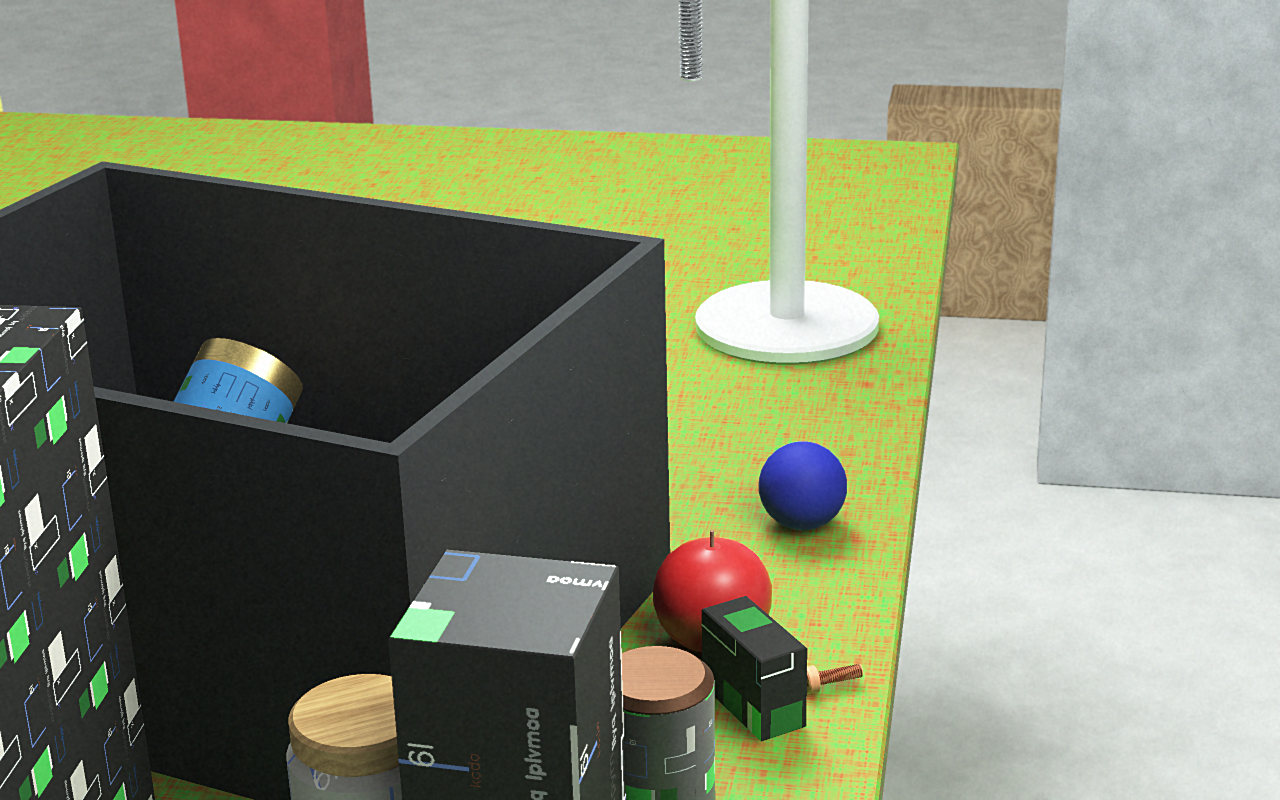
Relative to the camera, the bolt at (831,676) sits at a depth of 1.14 m.
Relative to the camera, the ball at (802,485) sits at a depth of 1.28 m.
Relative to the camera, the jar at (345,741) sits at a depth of 0.86 m.
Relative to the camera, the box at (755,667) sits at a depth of 1.09 m.
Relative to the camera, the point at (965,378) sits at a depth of 3.19 m.
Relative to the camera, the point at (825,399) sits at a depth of 1.50 m.
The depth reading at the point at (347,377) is 1.31 m.
